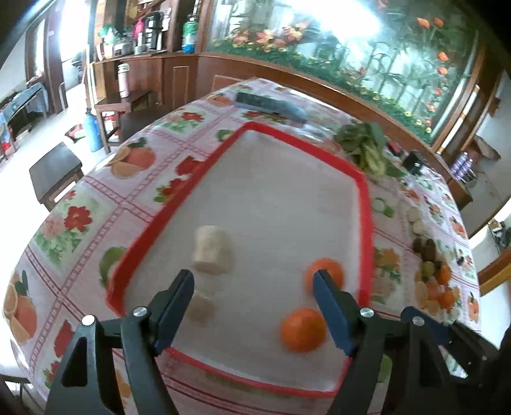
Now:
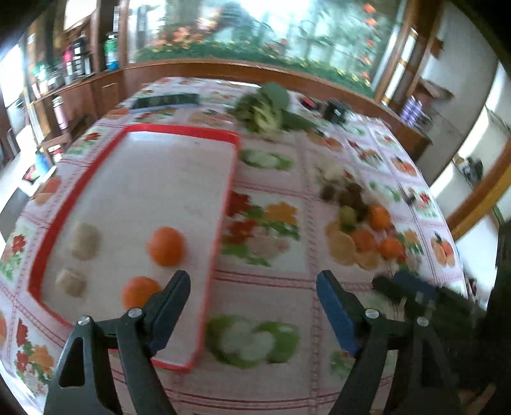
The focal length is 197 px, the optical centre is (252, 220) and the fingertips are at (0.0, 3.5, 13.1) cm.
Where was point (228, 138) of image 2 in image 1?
[352, 172]
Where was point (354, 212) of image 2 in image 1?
[433, 267]
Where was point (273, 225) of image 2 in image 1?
[386, 268]
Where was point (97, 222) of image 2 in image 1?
[227, 227]
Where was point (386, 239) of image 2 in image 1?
[445, 293]
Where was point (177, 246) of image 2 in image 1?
[341, 281]
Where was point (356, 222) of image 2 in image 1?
[431, 275]
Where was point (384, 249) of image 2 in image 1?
[442, 300]
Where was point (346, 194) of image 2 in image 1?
[427, 249]
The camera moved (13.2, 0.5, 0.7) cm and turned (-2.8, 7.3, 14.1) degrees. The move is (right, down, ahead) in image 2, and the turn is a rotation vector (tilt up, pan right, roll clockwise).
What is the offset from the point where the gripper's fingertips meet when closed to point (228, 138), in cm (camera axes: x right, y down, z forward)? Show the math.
In image 1: (352, 172)
Lens distortion: too large to triangulate
Estimated depth ≈ 27.5 cm
Right of the camera ≈ -3.7 cm
Down from the camera ≈ -12.2 cm
From the fingertips = (right, down, depth) - fingertips = (-3.7, -12.2, 27.5) - (0.0, 3.5, 13.1) = (-3.7, -15.7, 14.4) cm
Is that point where the fingertips would close? no
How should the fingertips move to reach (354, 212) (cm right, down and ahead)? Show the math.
In image 1: (433, 267)
Lens distortion: too large to triangulate
Estimated depth ≈ 23.4 cm
Right of the camera ≈ 13.4 cm
Down from the camera ≈ -1.0 cm
From the fingertips = (right, down, depth) - fingertips = (13.4, -1.0, 23.4) - (0.0, 3.5, 13.1) = (13.4, -4.5, 10.3) cm
Is that point where the fingertips would close? no
